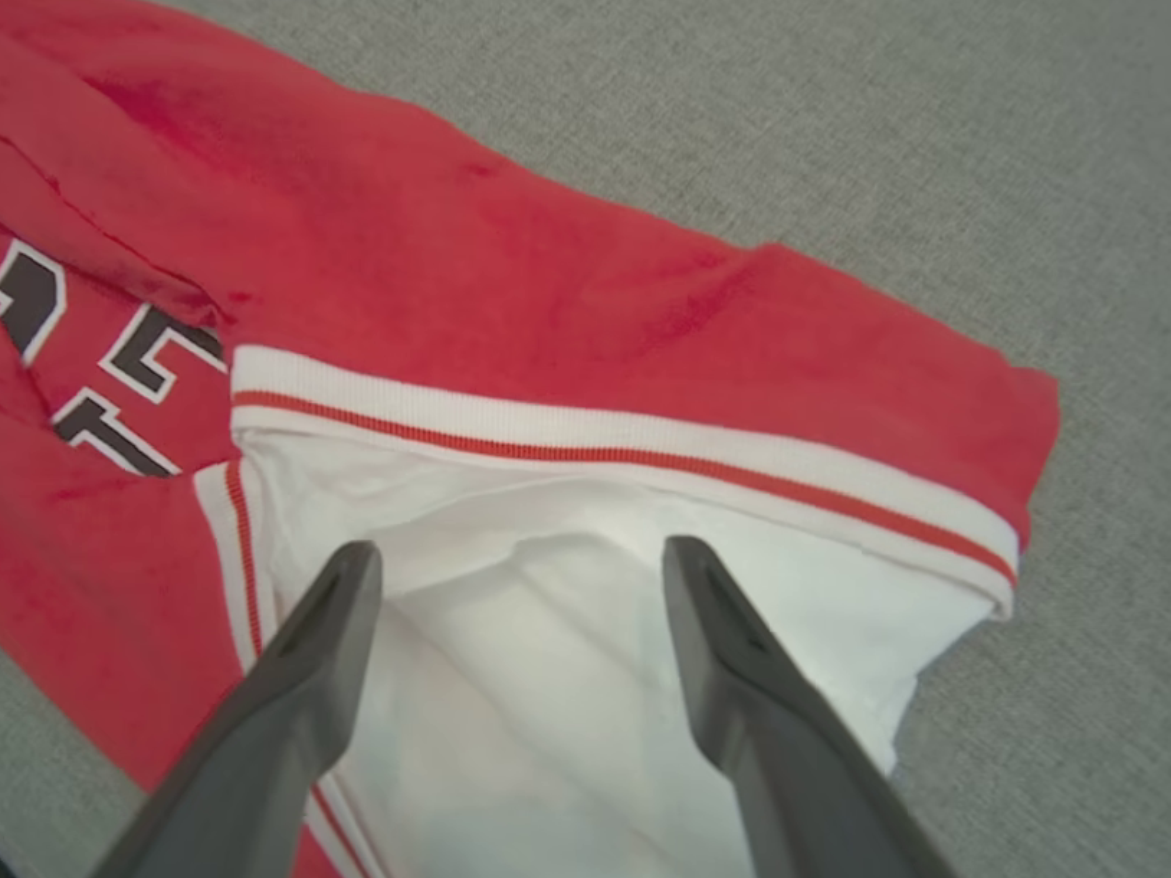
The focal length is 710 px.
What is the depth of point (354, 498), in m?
0.14
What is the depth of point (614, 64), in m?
0.19
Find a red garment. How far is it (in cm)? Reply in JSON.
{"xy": [235, 193], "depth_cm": 16.8}
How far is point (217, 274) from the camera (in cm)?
15.9
